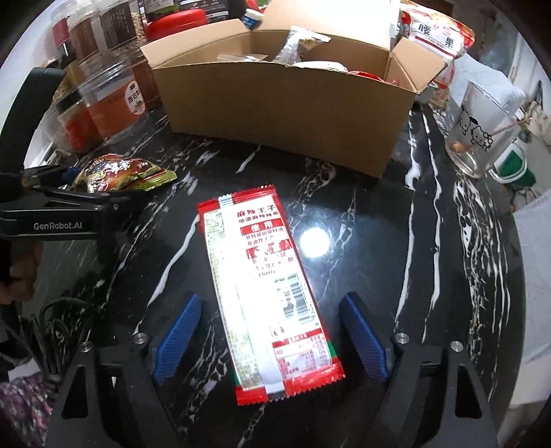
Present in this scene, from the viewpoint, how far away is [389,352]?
2.43 inches

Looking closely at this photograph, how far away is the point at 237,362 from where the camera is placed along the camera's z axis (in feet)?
0.323

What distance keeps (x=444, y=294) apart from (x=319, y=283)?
0.331ft

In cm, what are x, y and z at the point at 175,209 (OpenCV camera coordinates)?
(-7.7, -2.0, 15.7)

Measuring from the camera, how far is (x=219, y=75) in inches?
5.02

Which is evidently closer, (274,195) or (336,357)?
(336,357)

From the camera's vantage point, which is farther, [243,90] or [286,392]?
[243,90]

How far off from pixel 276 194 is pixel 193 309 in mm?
96

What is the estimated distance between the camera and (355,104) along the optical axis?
0.117m

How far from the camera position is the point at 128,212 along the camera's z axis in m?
0.140

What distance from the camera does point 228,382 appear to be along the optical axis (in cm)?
9.8

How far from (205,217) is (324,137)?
11.2 centimetres

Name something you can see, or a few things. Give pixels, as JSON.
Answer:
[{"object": "glass mug", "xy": [482, 124]}]

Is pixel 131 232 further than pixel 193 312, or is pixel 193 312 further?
pixel 131 232

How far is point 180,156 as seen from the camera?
19.0 cm

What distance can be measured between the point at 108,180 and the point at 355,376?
8.60 inches

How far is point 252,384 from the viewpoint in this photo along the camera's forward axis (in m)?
0.092

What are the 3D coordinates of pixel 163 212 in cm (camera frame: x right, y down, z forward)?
(-8.8, -1.8, 15.6)
